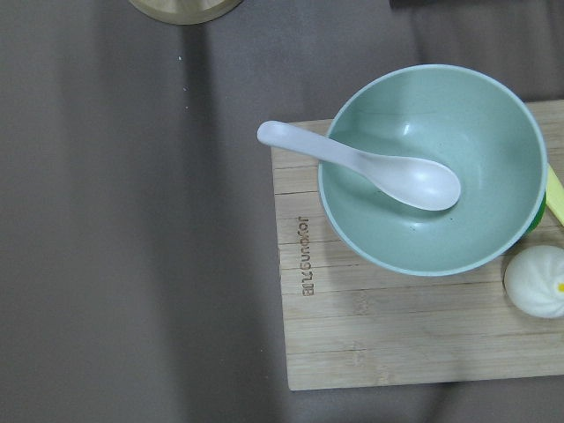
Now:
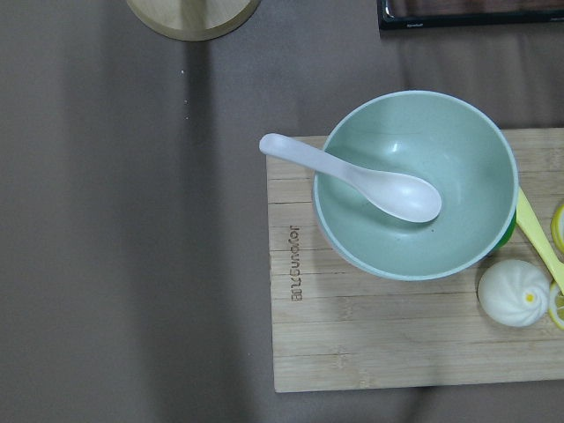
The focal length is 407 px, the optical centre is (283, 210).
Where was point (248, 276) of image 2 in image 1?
[256, 271]
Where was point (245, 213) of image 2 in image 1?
[251, 205]
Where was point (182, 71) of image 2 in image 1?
[180, 58]
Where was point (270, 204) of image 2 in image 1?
[277, 194]
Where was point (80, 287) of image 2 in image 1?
[87, 287]
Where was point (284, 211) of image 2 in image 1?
[292, 201]
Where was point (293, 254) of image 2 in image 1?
[302, 246]
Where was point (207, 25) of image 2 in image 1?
[203, 7]
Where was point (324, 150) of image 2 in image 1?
[328, 136]
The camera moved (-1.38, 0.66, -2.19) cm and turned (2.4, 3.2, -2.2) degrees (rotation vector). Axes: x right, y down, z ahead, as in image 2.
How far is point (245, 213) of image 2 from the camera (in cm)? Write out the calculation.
Match in image 1: (251, 205)
Lens distortion: small
Corrected for the turn = (251, 205) rotated by (-2.4, -3.2, 2.2) degrees = (228, 220)
Shift in x = 228 - 245 = -17 px
Pixels from centre = 228 - 283 = -55 px
Depth = (focal length × move right - pixels from centre × move ahead) / shift = (407 × (-1.38) - (-55) × (-2.19)) / (-17) = (-561.66 - 120.45) / (-17) = -682.11 / (-17) = 40.1 cm
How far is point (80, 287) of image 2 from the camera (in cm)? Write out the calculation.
Match in image 1: (87, 287)
Lens distortion: small
Corrected for the turn = (87, 287) rotated by (-2.4, -3.2, 2.2) degrees = (53, 299)
Shift in x = 53 - 80 = -27 px
Pixels from centre = 53 - 283 = -230 px
Depth = (focal length × move right - pixels from centre × move ahead) / shift = (407 × (-1.38) - (-230) × (-2.19)) / (-27) = (-561.66 - 503.7) / (-27) = -1065.36 / (-27) = 39.5 cm
